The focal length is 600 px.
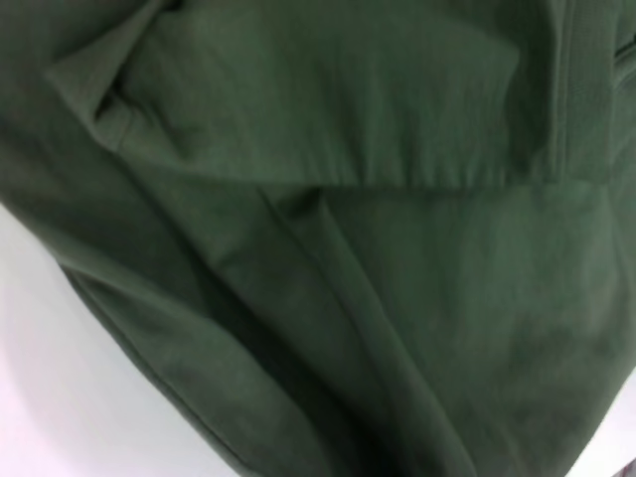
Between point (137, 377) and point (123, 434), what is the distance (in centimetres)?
1.7

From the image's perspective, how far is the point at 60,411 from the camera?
0.540 feet

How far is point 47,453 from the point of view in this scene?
0.538ft

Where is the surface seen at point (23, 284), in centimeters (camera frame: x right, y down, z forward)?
(-7.3, 1.1, 15.6)

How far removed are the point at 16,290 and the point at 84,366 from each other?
0.03 m

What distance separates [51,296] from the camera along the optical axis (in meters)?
0.16

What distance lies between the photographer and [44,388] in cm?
16.2

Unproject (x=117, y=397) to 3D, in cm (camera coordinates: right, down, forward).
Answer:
(-5.5, 4.4, 17.2)

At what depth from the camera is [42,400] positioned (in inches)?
6.37

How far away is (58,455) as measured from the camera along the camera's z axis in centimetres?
16.6

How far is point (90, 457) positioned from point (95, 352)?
1.18 inches

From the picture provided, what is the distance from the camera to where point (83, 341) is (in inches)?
6.50

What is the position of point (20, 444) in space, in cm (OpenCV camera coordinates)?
(-7.6, 5.3, 16.0)

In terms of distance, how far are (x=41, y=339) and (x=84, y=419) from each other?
0.086ft

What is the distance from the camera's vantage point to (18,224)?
153mm

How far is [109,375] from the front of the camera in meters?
0.17
